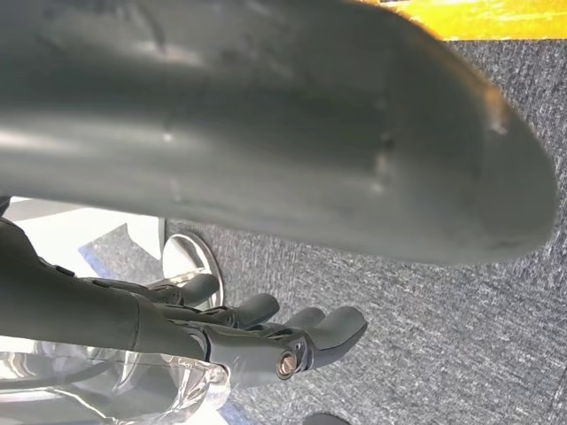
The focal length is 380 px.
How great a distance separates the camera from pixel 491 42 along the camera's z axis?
1.788ft

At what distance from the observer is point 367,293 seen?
2.523 ft

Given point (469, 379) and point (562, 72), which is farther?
point (469, 379)

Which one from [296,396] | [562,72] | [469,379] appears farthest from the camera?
[296,396]

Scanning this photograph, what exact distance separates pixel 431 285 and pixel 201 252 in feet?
2.248

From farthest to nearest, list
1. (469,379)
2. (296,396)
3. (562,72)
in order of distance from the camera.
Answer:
(296,396) → (469,379) → (562,72)

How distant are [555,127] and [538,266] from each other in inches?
7.47

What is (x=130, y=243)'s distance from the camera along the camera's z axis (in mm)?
1426

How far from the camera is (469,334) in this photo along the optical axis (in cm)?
63.7

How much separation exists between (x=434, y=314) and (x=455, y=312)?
0.039 meters

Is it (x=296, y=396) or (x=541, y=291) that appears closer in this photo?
(x=541, y=291)

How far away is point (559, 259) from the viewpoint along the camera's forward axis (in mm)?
532

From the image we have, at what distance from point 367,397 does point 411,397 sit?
108mm

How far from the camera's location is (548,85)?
50.8 cm

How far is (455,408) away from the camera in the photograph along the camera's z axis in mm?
678

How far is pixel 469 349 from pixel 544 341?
11.1 cm

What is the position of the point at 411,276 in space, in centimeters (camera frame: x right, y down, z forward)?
(22.8, 11.5, 69.3)

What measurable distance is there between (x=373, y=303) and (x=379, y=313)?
0.90 inches

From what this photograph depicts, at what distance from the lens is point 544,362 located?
56.9 centimetres

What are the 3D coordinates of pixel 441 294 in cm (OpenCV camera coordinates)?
(26.7, 13.9, 65.9)

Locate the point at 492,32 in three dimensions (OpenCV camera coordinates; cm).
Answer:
(28.9, -25.0, 54.6)

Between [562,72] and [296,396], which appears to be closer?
[562,72]

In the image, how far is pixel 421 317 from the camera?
0.693 m
